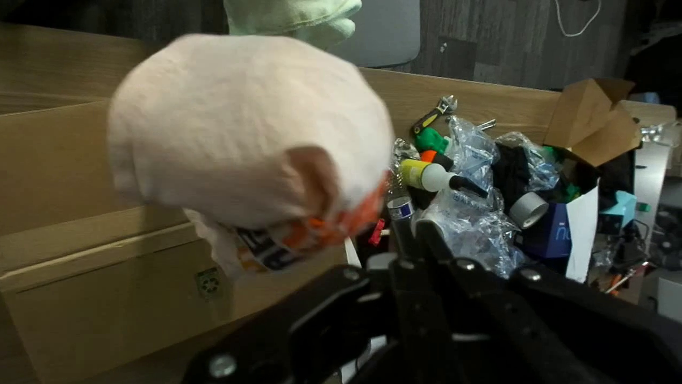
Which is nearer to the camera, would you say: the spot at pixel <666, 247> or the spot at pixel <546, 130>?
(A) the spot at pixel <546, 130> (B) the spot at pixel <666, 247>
(A)
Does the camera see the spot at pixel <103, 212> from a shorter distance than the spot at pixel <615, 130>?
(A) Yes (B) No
(A)
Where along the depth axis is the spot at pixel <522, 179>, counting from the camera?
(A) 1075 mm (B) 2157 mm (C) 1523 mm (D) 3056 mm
(A)
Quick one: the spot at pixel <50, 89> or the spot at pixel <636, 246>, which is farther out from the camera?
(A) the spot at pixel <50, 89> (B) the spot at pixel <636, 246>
(B)
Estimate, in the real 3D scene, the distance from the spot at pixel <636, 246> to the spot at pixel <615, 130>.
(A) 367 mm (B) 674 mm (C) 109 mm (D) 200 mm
(B)
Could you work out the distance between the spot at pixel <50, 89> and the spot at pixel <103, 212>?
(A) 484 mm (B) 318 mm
(B)
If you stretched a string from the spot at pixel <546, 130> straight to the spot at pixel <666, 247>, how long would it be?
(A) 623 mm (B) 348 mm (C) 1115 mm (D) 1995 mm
(C)
